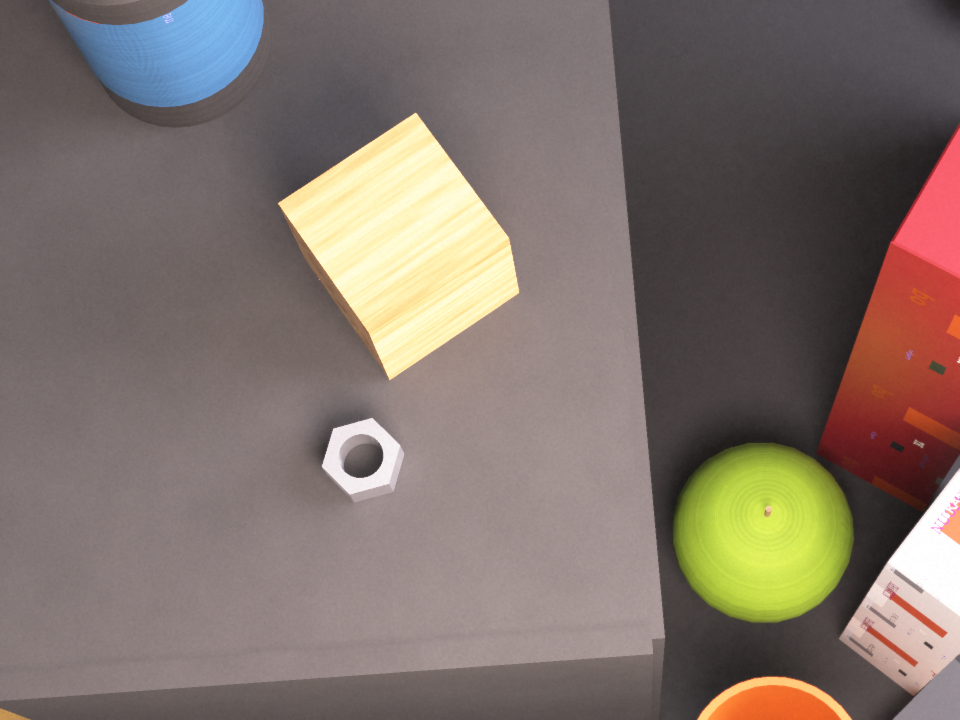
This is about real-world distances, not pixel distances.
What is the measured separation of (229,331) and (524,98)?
0.360 ft

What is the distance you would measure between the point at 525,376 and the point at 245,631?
10.5 cm

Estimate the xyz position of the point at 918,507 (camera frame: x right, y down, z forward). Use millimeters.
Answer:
(192, 65, 849)

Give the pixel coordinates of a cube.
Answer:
(402, 245)

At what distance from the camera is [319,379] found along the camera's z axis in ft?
1.800

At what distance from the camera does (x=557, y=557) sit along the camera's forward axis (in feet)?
1.733

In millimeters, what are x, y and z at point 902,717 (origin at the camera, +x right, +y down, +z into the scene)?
(174, 147, 799)

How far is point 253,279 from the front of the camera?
0.559 meters

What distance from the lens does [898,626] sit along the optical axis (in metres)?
0.741

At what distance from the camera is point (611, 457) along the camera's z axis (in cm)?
53.5

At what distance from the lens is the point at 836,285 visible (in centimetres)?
88.6

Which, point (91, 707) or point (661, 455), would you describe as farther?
point (661, 455)

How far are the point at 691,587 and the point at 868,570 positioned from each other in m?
0.085

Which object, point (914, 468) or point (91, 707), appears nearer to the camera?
point (91, 707)

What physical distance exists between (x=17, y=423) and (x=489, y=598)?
14.4 centimetres

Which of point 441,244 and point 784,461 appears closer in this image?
point 441,244

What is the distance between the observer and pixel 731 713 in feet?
2.478

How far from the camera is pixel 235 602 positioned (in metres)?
0.532
